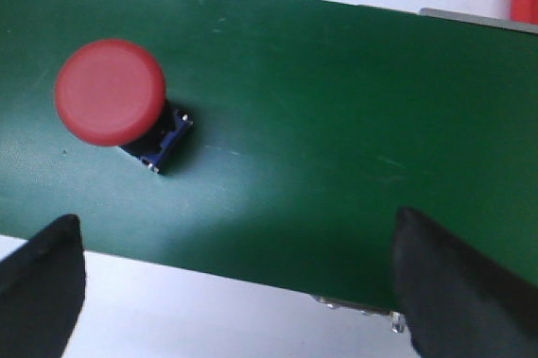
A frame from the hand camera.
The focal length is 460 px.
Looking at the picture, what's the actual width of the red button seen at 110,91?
0.034 m.

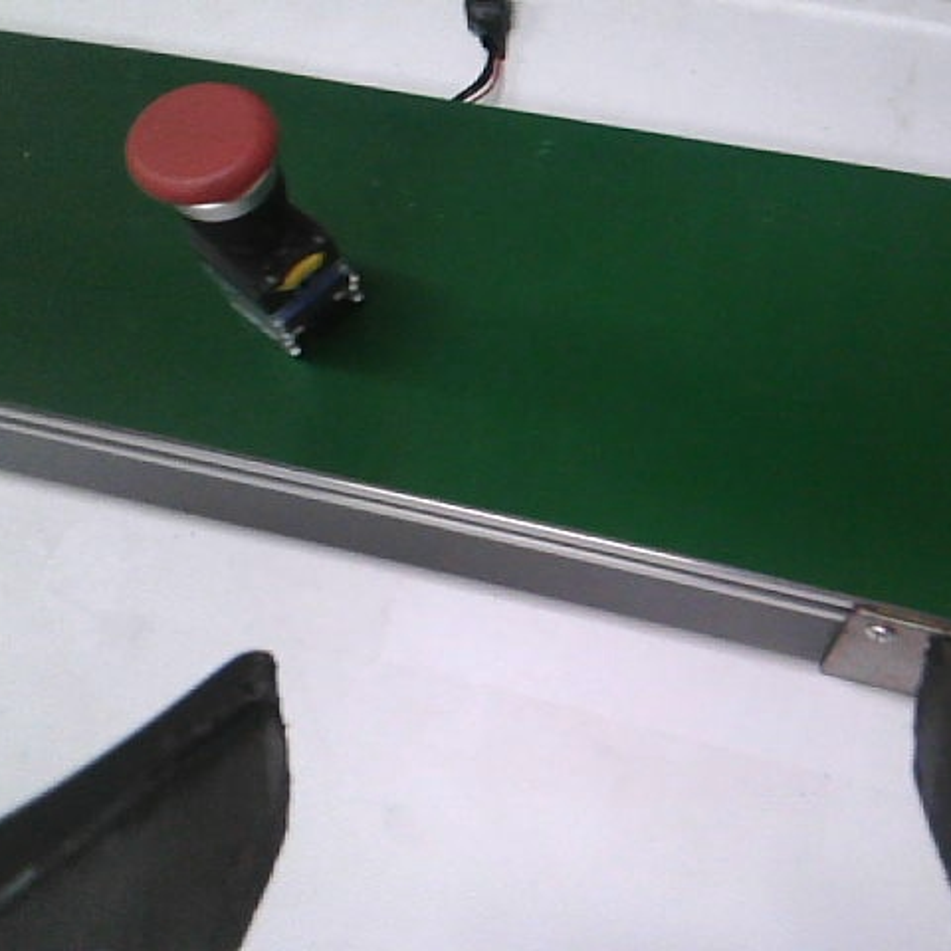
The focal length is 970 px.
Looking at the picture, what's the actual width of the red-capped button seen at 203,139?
0.033 m.

